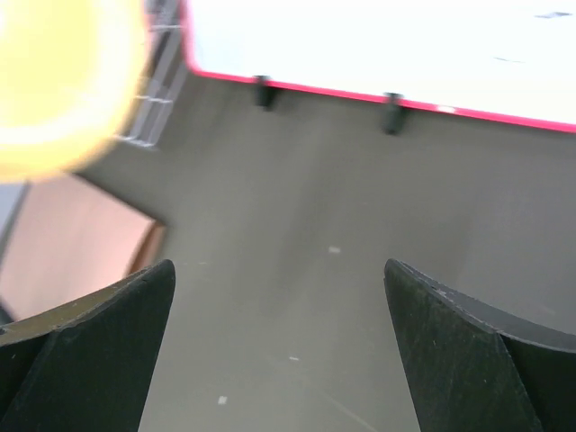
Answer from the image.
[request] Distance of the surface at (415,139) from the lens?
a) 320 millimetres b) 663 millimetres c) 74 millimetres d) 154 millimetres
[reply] a
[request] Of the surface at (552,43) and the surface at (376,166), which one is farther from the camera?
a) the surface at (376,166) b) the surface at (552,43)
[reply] a
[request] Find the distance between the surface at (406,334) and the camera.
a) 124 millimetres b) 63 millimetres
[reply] a
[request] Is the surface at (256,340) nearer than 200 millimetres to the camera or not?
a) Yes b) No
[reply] b
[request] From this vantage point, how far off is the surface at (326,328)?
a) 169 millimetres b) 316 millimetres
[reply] b
